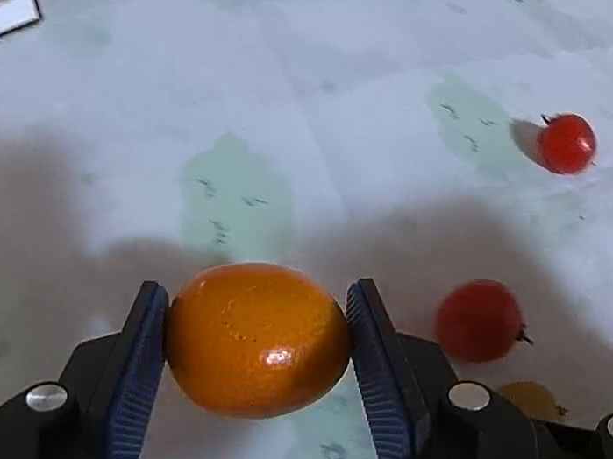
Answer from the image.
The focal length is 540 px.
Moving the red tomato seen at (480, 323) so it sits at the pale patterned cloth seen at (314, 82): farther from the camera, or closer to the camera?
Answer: farther
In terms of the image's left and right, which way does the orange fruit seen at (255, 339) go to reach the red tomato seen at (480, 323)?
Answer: right
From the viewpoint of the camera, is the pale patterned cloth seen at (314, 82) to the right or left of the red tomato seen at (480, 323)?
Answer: left
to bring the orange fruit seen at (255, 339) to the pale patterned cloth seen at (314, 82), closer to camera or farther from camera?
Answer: farther
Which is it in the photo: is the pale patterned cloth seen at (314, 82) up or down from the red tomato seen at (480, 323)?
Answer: up
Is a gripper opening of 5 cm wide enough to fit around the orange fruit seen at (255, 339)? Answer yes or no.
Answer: yes
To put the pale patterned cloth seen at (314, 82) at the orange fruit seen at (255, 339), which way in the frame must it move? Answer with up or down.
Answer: down
